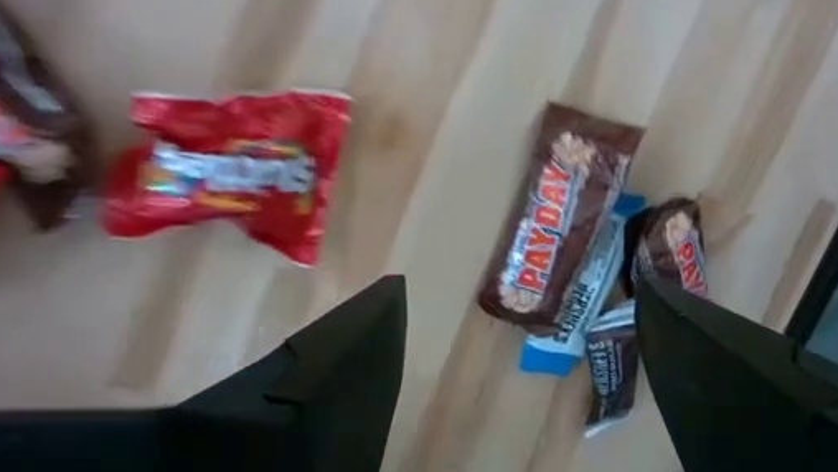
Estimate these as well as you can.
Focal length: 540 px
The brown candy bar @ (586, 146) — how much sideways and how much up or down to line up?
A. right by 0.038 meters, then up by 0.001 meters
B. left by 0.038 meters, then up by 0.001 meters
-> A. right by 0.038 meters, then up by 0.001 meters
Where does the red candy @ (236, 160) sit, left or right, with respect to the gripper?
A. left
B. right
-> A. left
